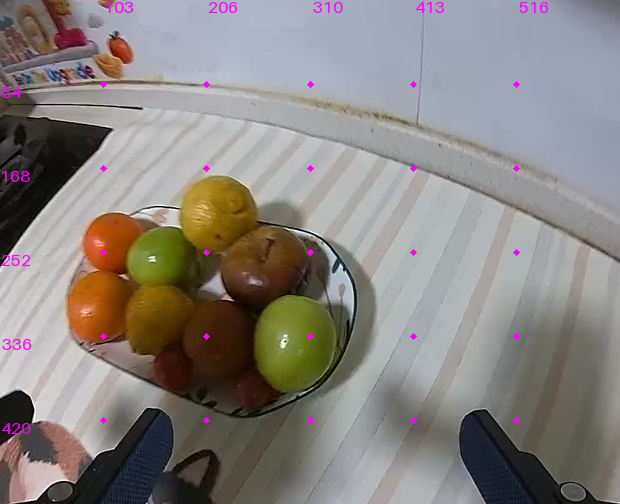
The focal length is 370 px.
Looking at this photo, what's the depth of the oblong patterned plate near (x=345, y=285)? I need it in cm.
Approx. 27.4cm.
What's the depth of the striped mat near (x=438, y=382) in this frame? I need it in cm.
Approx. 24.9cm.
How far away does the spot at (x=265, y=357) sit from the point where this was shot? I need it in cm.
Approx. 22.1cm.
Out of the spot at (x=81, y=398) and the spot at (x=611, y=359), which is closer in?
The spot at (x=611, y=359).
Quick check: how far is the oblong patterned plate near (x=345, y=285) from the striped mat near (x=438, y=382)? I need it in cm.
Approx. 9.9cm.
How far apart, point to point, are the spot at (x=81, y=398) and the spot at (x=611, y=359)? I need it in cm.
Approx. 47.1cm.
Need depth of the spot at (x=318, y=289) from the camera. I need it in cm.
Approx. 29.2cm.
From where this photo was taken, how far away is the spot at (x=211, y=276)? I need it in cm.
Approx. 31.8cm.
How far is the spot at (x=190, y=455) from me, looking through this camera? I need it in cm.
Approx. 24.0cm.
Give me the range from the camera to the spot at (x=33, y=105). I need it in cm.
Approx. 73.0cm.
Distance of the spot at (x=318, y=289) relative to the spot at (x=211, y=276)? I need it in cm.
Approx. 9.7cm.
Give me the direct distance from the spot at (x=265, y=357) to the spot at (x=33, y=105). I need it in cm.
Approx. 98.0cm.
